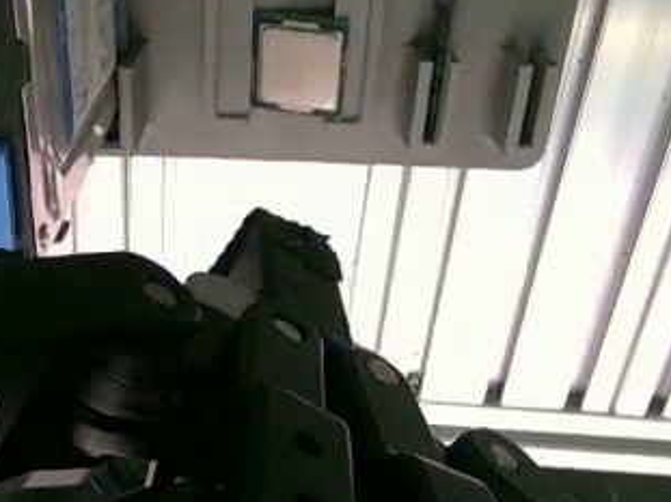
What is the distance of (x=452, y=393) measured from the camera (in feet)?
1.394

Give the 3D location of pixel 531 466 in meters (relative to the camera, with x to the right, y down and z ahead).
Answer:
(0.028, 0.031, 0.124)

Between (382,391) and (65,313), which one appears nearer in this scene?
(65,313)

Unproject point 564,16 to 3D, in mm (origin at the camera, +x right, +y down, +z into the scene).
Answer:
(84, -87, 339)

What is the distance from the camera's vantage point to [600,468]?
0.451m

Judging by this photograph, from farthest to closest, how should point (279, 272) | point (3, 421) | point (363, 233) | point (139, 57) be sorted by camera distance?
point (363, 233) > point (139, 57) > point (279, 272) > point (3, 421)

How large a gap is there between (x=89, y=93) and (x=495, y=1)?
15.9 cm

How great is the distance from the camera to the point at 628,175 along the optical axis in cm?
37.9

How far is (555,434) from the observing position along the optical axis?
17.32 inches

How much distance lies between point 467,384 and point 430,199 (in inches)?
3.97

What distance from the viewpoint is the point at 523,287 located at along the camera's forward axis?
1.316 ft

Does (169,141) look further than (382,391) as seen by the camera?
Yes

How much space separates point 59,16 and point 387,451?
153 millimetres

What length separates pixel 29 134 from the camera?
0.635ft

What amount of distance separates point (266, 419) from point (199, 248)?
0.294 meters

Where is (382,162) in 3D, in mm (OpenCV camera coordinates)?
(18, -36, 359)

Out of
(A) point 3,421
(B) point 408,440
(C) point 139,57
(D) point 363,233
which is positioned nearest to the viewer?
(A) point 3,421

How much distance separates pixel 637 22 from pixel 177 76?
0.177 metres

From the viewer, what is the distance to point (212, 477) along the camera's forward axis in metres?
0.092

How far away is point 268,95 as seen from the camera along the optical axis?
13.23 inches

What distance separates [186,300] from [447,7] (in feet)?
0.754

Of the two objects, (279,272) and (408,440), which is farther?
(279,272)

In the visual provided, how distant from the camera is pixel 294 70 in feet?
1.083
